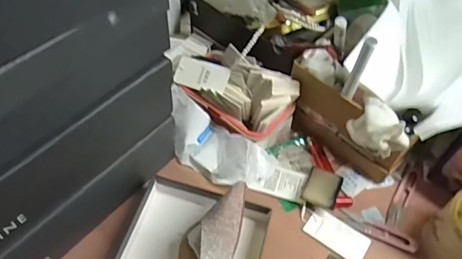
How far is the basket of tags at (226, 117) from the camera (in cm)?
61.5
